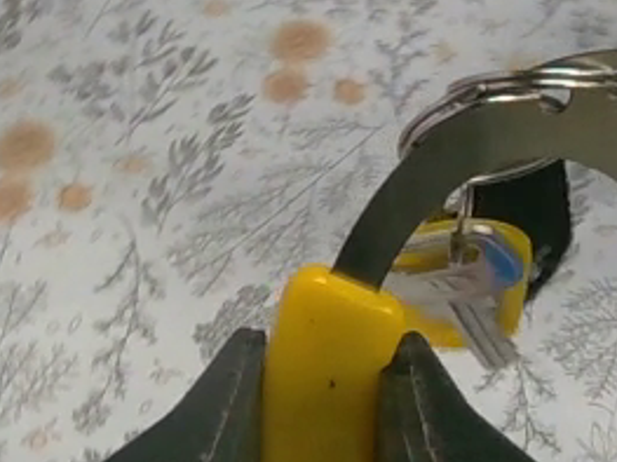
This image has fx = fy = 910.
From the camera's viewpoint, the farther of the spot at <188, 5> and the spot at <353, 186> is the spot at <188, 5>.
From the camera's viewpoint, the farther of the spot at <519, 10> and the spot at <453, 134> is the spot at <519, 10>.
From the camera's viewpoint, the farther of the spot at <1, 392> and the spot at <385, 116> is the spot at <385, 116>.
